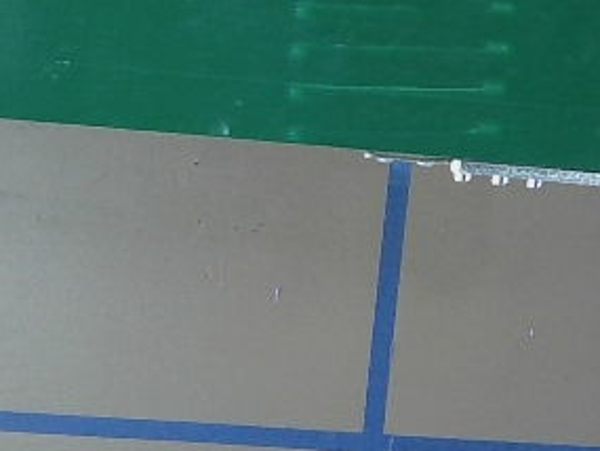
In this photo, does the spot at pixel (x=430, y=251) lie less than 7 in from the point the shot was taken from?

no

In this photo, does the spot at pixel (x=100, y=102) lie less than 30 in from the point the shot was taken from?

yes

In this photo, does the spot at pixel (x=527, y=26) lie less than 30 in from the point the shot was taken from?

yes

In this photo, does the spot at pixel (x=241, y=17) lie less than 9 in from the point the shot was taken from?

no

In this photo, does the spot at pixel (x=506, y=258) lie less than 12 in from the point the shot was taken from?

no

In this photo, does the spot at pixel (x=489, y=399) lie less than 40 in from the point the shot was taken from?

yes

